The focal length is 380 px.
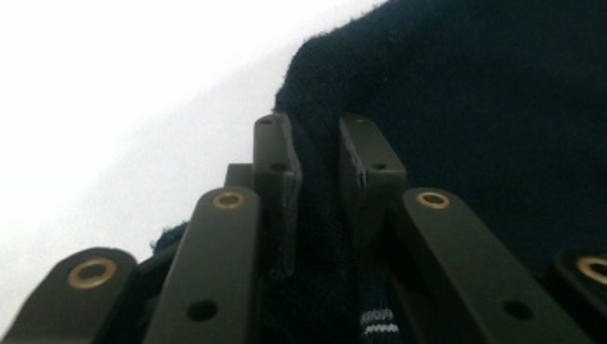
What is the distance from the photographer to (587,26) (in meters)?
0.202

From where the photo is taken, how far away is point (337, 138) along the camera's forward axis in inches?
4.80

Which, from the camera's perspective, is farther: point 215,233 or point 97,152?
point 97,152

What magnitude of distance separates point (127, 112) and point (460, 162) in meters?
0.159

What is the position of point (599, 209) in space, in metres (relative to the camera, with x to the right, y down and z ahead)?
(0.138, 0.018, 0.182)

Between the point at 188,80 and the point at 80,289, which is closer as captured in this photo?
the point at 80,289

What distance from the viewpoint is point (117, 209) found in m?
0.160

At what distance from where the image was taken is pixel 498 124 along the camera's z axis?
18.6 cm

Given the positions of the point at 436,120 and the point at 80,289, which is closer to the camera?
the point at 80,289

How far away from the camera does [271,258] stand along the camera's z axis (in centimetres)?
9.3

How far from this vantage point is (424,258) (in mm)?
70

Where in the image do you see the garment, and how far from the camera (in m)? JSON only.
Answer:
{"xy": [505, 103], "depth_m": 0.188}

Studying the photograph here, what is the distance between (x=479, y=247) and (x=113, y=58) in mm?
184

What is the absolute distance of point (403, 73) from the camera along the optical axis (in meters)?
0.181

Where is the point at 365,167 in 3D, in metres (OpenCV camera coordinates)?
(0.014, -0.001, 0.090)

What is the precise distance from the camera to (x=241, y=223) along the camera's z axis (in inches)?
2.88

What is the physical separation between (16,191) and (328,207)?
0.466ft

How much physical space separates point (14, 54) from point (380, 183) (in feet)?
0.624
